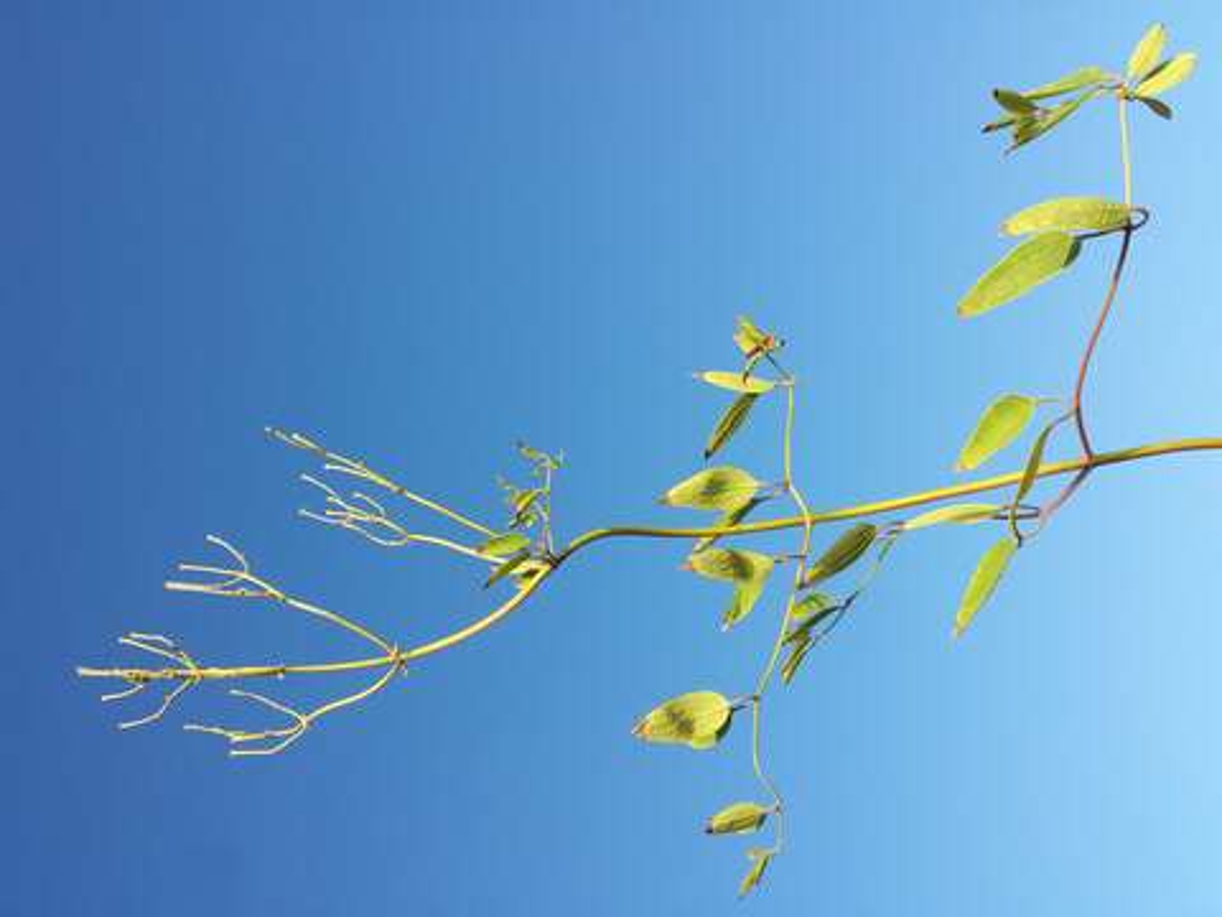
> What's the camera's distance to the sunlit leaf at pixel (1070, 215)?
About 492 millimetres.
> The sunlit leaf at pixel (1070, 215) is how far from pixel (726, 564)?
About 142 millimetres.
> Is the separation between the green leaf at pixel (1019, 271) and the camera under 340 millimetres? (Y/N)
N.
> From where this photo was taken, how far away is the leaf pair at pixel (688, 722)?
About 543 millimetres.
> Depth reading at pixel (744, 569)?
About 536 millimetres.
> How far away does pixel (726, 564) sit from the point where this was shot?
About 534 millimetres.
